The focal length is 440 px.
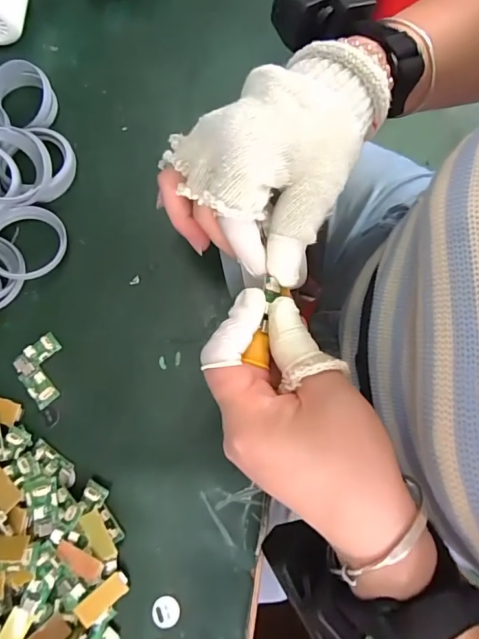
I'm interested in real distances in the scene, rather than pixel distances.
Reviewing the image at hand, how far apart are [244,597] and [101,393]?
16.2cm

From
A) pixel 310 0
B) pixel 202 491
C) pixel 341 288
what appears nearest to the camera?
pixel 310 0

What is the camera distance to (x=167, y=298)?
33.5cm

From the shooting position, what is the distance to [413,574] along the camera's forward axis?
0.697 ft

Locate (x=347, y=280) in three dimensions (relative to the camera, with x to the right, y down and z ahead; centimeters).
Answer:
(11.1, -4.7, 45.1)

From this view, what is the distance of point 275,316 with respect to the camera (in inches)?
9.48

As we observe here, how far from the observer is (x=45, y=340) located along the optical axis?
0.331 metres

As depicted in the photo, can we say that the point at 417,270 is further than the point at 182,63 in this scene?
No

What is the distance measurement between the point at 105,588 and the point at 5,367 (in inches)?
6.32

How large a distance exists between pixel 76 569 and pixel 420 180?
48.4 centimetres

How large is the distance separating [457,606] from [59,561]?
23.3 cm

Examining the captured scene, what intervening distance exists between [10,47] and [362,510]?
446mm

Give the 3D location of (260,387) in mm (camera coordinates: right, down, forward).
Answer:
(10, 30, 222)

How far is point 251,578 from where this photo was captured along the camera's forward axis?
0.316 metres

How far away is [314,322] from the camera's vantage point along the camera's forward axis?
1.512 ft

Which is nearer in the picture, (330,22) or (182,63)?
(330,22)

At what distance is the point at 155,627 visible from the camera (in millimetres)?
314

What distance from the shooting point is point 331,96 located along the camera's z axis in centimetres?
21.5

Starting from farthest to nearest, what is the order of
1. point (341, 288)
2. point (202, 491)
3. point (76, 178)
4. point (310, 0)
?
1. point (341, 288)
2. point (76, 178)
3. point (202, 491)
4. point (310, 0)

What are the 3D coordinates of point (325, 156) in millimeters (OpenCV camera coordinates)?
(45, -88, 218)

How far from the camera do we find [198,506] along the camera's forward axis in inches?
12.48

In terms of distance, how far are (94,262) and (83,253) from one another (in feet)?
0.039

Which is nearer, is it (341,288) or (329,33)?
(329,33)
